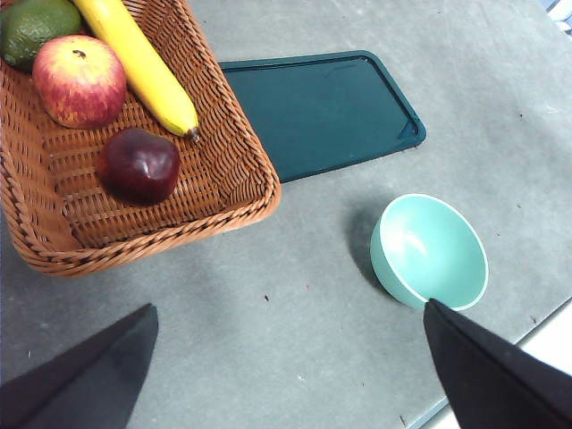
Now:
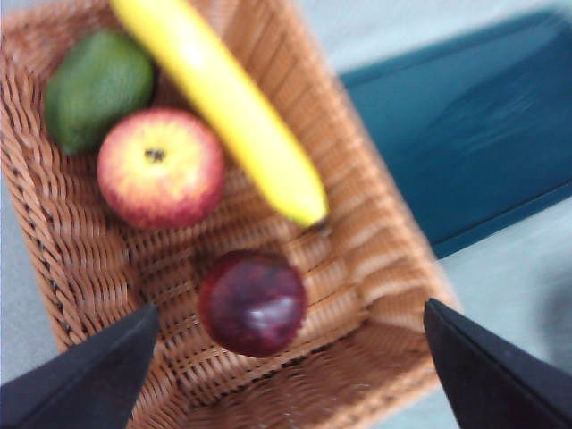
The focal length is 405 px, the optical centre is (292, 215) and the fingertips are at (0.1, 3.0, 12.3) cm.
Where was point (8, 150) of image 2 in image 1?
out of view
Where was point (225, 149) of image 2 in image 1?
[128, 78]
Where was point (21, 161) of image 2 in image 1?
out of view
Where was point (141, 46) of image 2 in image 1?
[75, 2]
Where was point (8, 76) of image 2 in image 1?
out of view
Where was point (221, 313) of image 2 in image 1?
[116, 154]
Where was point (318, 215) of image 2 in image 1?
[191, 126]
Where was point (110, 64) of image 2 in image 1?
[52, 6]
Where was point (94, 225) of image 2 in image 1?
[20, 112]
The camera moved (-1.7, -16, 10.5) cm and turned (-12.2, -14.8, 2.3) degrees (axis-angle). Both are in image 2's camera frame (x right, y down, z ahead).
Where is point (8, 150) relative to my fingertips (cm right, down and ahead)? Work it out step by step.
In image 1: out of view, so can't triangulate
Depth ≈ 22.5 cm
Right of the camera = (x - centre x) * depth / focal length = (8 - 292) * 22.5 / 405 = -15.8 cm
Down from the camera = (y - centre y) * depth / focal length = (150 - 215) * 22.5 / 405 = -3.6 cm
From the fingertips = (right, down, depth) - fingertips = (-15.8, -3.6, 22.5) - (0.1, 3.0, 12.3) = (-15.9, -6.6, 10.2) cm
Between the fingers? no
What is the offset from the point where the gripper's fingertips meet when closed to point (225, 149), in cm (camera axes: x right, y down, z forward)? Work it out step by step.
In image 1: (128, 78)
Lens distortion: small
Corrected for the turn = (128, 78) rotated by (12.2, 14.8, -2.3) degrees = (224, -8)
Shift in y = -8 - 149 = -157 px
Pixels from centre = -8 - 215 = -223 px
Depth = (focal length * move down - pixels from centre * move ahead) / shift = (405 * (-16) - (-223) * 10.5) / (-157) = (-6480 - (-2341.5)) / (-157) = -4138.5 / (-157) = 26.4 cm
Right of the camera = (x - centre x) * depth / focal length = (225 - 292) * 26.4 / 405 = -4.4 cm
Down from the camera = (y - centre y) * depth / focal length = (149 - 215) * 26.4 / 405 = -4.3 cm
From the fingertips = (right, down, depth) - fingertips = (-4.4, -4.3, 26.4) - (0.1, 3.0, 12.3) = (-4.5, -7.3, 14.1) cm
Between the fingers? no
